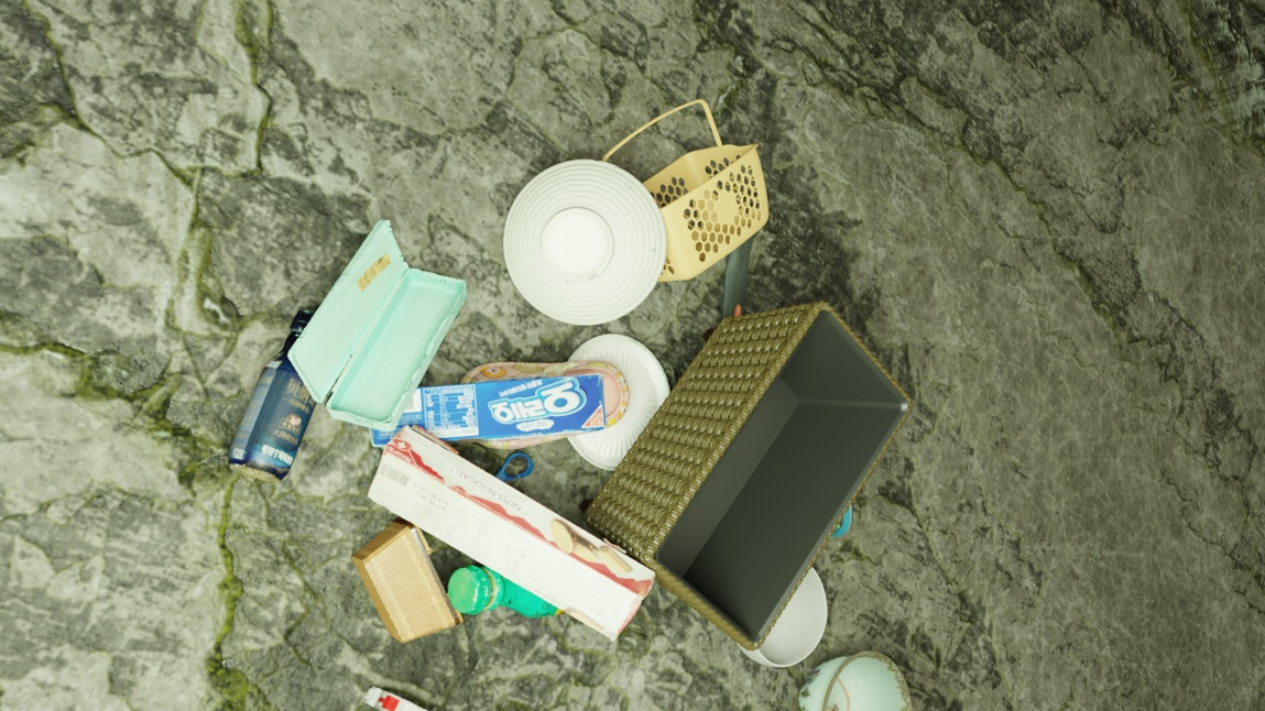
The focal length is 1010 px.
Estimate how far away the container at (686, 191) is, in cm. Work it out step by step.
Opposite edges: (660, 114), (725, 257)
Physical span across the view ≈ 18.2 cm
Apparent span = √((725 − 660)² + (257 − 114)²) = 157 px
Depth = focal length × physical span / apparent span = 1010 × 18.2 / 157 = 117.1 cm
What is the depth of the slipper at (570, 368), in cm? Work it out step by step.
Opposite edges: (473, 441), (626, 408)
Physical span across the view ≈ 16.5 cm
Apparent span = √((626 − 473)² + (441 − 408)²) = 157 px
Depth = focal length × physical span / apparent span = 1010 × 16.5 / 157 = 106.1 cm
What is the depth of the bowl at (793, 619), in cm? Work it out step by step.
Opposite edges: (820, 578), (751, 659)
Physical span across the view ≈ 13.0 cm
Apparent span = √((820 − 751)² + (659 − 578)²) = 106 px
Depth = focal length × physical span / apparent span = 1010 × 13.0 / 106 = 123.9 cm
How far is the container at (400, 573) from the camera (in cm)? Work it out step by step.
Opposite edges: (388, 525), (441, 631)
Physical span across the view ≈ 11.5 cm
Apparent span = √((441 − 388)² + (631 − 525)²) = 119 px
Depth = focal length × physical span / apparent span = 1010 × 11.5 / 119 = 97.6 cm
